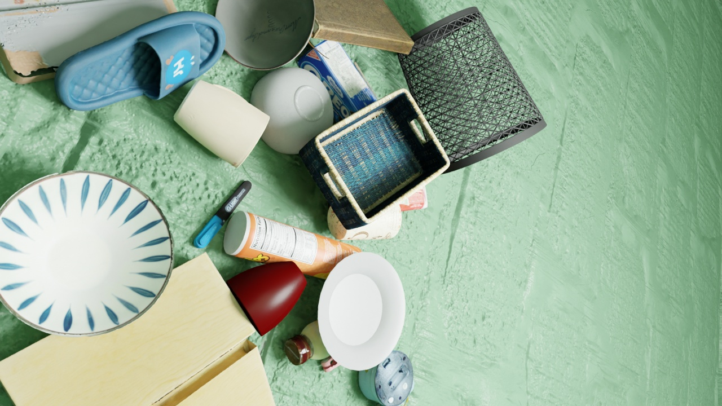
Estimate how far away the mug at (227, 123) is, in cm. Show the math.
Edge pixels: (185, 96), (256, 145)
True size across the view ≈ 11.6 cm
Size in pixels = √((256 - 185)² + (145 - 96)²) = 86 px
Focal length ≈ 520 px
Distance from the camera = focal length · true size / size in pixels = 520 · 11.6 / 86 = 70.1 cm
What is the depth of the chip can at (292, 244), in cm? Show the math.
Edge pixels: (231, 216), (359, 252)
True size across the view ≈ 19.5 cm
Size in pixels = √((359 - 231)² + (252 - 216)²) = 133 px
Distance from the camera = focal length · true size / size in pixels = 520 · 19.5 / 133 = 76.2 cm
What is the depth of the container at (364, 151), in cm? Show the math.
Edge pixels: (321, 193), (431, 128)
True size across the view ≈ 19.1 cm
Size in pixels = √((431 - 321)² + (193 - 128)²) = 128 px
Distance from the camera = focal length · true size / size in pixels = 520 · 19.1 / 128 = 77.6 cm
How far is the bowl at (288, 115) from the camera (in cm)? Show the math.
Edge pixels: (291, 66), (291, 154)
True size across the view ≈ 13.3 cm
Size in pixels = 154 - 66 = 88 px
Distance from the camera = focal length · true size / size in pixels = 520 · 13.3 / 88 = 78.6 cm
